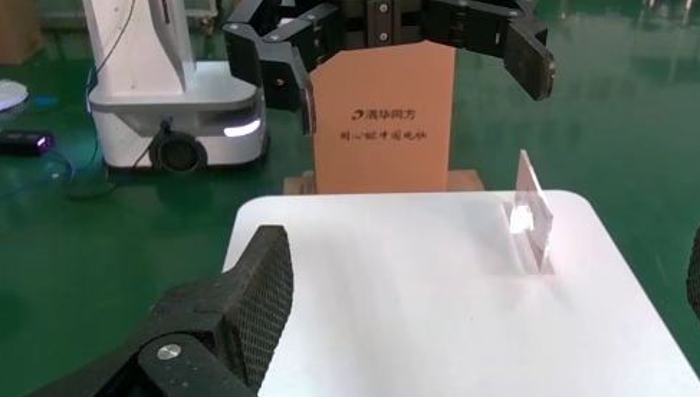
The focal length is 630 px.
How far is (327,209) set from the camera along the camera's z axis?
39.43 inches

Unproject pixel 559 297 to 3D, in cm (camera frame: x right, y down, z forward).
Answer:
(27.5, 13.0, 79.0)

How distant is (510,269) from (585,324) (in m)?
0.136

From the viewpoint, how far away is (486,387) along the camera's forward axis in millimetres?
683

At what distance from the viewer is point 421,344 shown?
0.748 meters

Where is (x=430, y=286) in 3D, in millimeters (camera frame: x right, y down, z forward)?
(109, 118, 831)

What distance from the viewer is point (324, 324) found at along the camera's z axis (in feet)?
2.590

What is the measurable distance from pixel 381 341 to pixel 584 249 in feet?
1.104

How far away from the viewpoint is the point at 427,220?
37.59 inches

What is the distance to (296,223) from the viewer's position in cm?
97.6

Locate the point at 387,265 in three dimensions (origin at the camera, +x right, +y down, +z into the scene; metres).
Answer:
(0.054, 0.093, 0.876)

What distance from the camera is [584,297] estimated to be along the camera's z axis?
78.7 centimetres

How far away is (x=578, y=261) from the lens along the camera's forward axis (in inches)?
33.57

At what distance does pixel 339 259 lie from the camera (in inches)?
35.08
